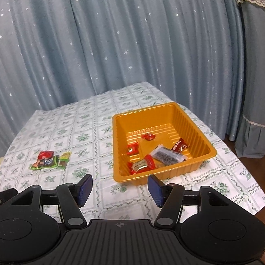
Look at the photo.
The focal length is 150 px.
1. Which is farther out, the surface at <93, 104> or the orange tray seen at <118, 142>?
the surface at <93, 104>
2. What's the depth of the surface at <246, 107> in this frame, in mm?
1033 mm
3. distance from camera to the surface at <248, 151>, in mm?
1119 mm
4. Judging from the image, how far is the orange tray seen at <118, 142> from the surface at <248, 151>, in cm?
135.4 cm
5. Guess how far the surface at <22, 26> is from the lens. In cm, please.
58.5 cm
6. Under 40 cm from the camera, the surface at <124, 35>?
no
